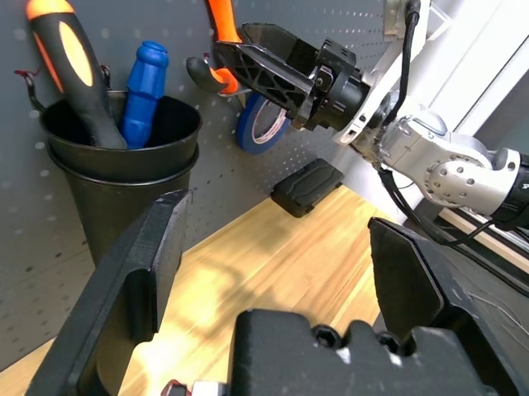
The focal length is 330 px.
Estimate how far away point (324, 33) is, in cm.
44.6
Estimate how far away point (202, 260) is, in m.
0.513
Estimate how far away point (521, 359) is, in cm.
142.2
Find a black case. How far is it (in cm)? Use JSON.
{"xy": [306, 187], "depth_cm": 67.5}
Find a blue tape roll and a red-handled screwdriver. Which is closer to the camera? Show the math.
Blue tape roll: at (254, 144), depth ≈ 44.3 cm
Red-handled screwdriver: at (63, 43), depth ≈ 17.3 cm
Comparison: 17.3 < 44.3
Answer: red-handled screwdriver
